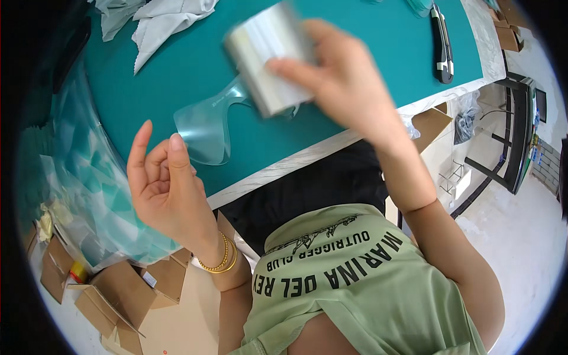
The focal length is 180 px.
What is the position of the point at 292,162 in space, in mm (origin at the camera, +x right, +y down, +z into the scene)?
(-4, -21, 222)

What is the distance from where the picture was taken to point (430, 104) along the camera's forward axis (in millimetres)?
220

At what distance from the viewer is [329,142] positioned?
22.1 centimetres

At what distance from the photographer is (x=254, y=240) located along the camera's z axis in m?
0.385

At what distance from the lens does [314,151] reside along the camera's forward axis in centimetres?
22.2

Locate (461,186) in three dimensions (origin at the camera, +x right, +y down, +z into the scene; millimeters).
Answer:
(1538, 63, 1160)

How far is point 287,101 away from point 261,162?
85mm

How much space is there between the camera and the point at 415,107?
215 millimetres

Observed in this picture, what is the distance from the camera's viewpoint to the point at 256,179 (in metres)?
0.225

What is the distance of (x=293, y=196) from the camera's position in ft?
1.077

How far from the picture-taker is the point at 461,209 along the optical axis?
6.023 ft

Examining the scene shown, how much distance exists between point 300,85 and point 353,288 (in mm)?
189

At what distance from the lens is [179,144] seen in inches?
5.08

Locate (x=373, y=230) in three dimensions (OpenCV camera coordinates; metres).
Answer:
(0.088, 0.058, 0.189)
